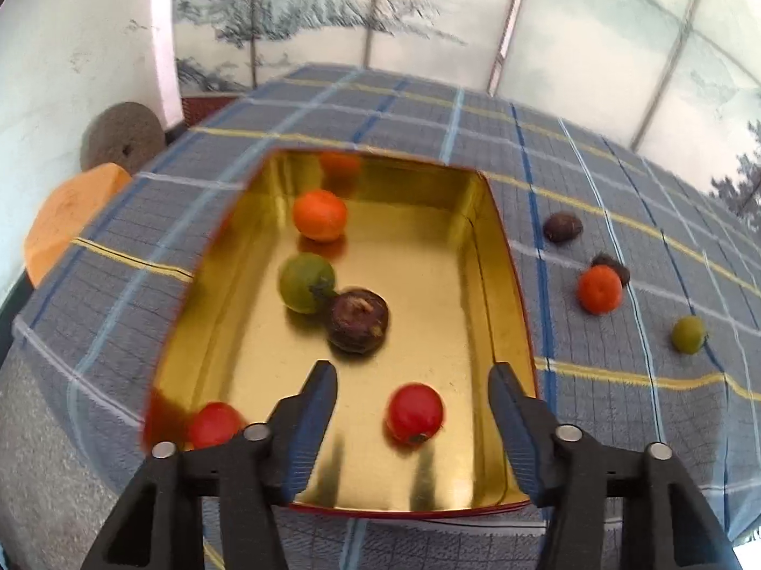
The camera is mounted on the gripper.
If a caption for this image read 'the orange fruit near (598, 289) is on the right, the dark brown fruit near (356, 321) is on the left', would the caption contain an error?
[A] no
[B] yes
A
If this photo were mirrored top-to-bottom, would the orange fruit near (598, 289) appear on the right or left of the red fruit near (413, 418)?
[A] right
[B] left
A
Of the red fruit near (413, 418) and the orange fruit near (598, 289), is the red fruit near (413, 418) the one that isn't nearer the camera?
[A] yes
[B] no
B
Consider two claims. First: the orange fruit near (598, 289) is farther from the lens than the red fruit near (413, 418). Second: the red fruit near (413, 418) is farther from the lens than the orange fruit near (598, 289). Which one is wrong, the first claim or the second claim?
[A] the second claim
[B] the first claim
A
